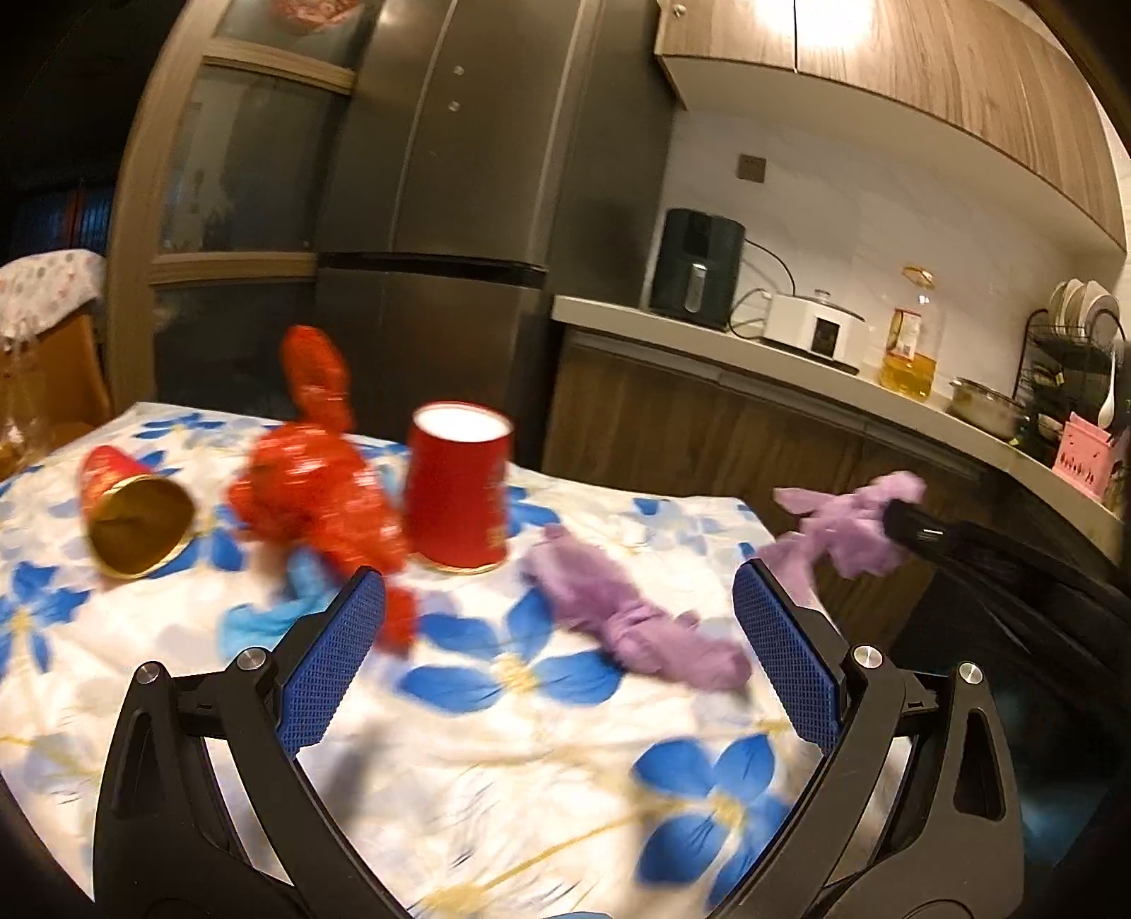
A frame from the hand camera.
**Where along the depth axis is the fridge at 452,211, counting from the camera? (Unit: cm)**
~73.6cm.

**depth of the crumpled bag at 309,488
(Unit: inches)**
~6.4in.

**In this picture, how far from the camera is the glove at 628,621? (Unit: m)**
~0.191m.

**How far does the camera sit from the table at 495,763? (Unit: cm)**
~13.0cm.

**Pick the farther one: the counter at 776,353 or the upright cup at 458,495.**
The counter.

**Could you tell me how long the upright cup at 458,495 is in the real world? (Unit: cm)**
~9.7cm.

